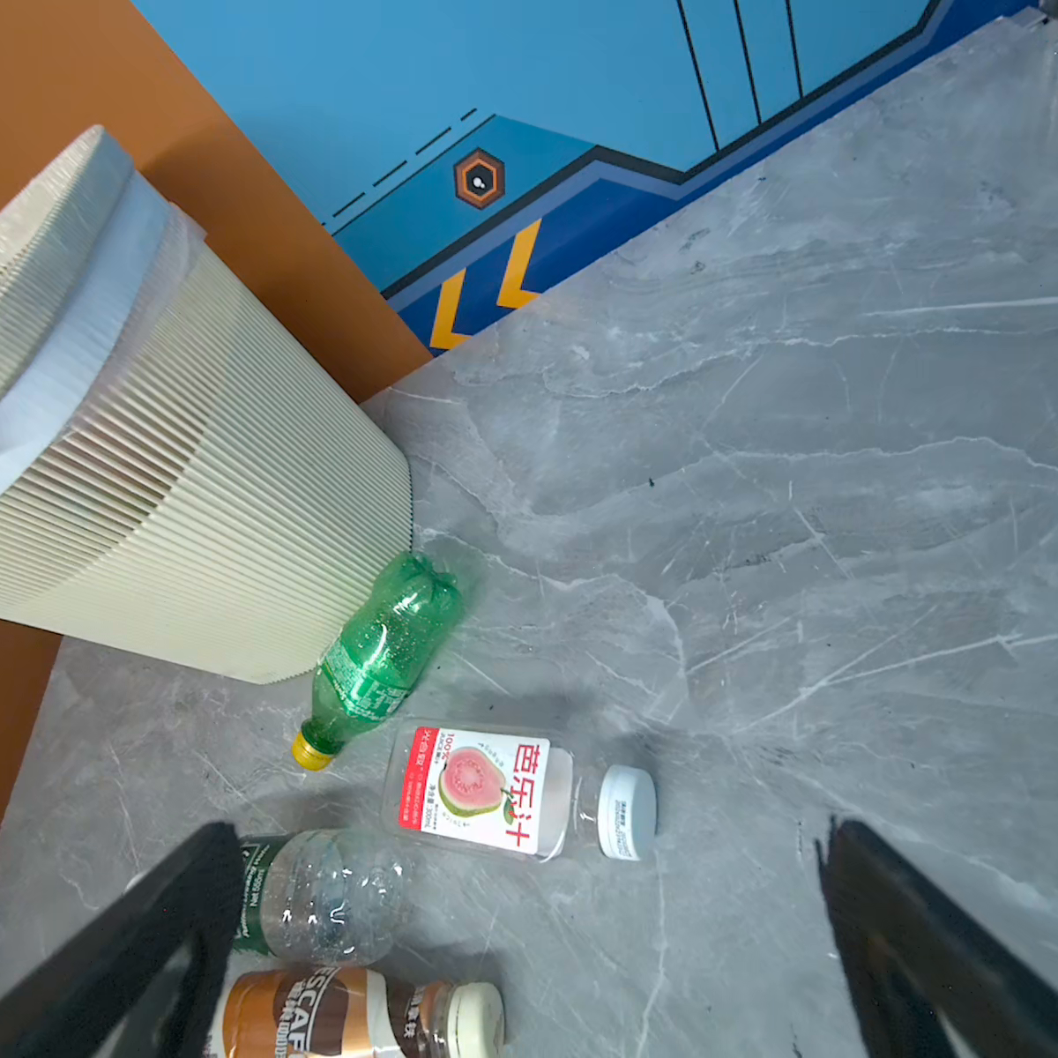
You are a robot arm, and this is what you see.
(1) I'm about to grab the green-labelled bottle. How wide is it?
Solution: About 5.8 cm, judging by the image.
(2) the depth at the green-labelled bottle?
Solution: 39.2 cm from the camera.
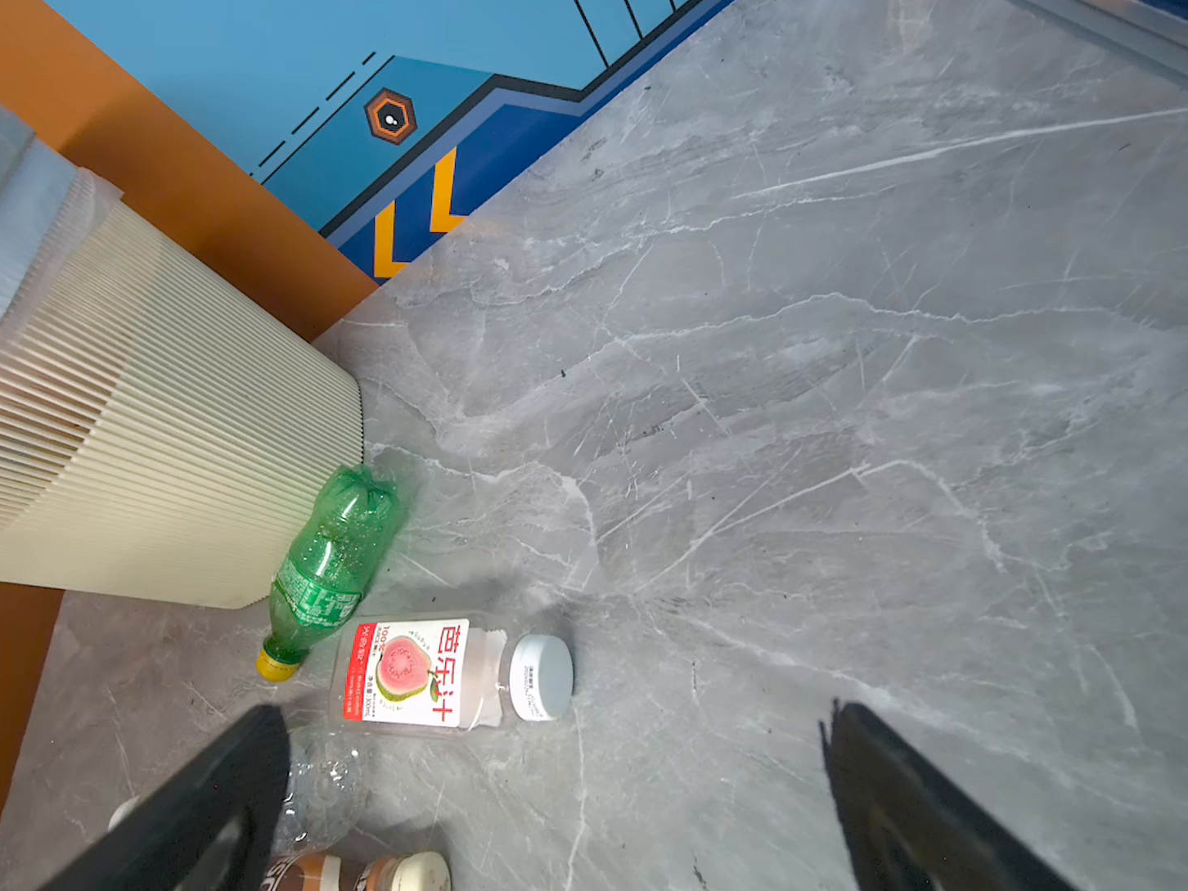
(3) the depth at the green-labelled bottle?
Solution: 39.4 cm from the camera.
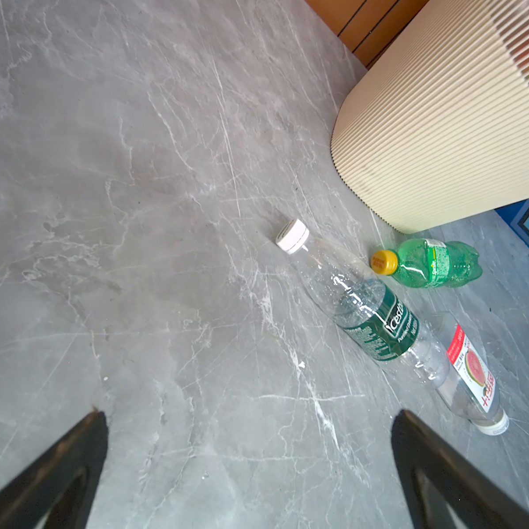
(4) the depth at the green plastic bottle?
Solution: 37.7 cm from the camera.
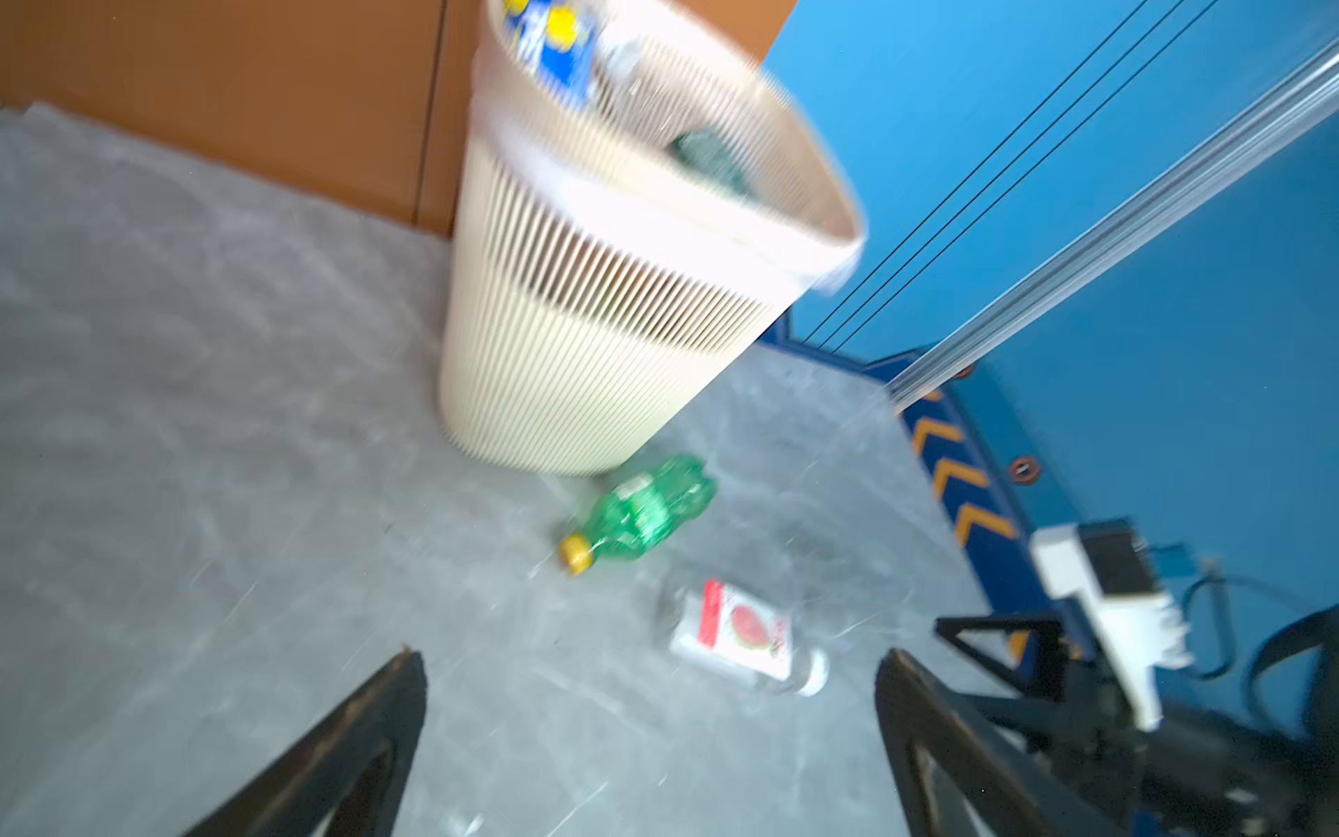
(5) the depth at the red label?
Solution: 41.1 cm from the camera.
